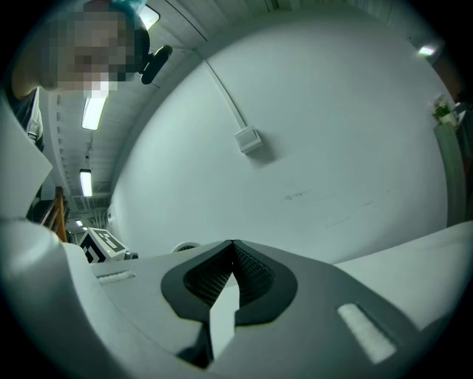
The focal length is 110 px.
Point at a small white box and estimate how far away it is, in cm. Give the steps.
Location: (247, 139)
Edge pixels: (238, 144), (258, 134)
Apparent size = √((258 - 238)² + (144 - 134)²) = 22 px
True size ≈ 8.0 cm
Depth = focal length × true size / apparent size = 110 × 8.0 / 22 = 40.0 cm
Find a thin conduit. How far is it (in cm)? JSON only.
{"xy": [222, 89], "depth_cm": 47.0}
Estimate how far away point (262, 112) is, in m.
0.398
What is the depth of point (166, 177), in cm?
66.7
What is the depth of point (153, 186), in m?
0.757
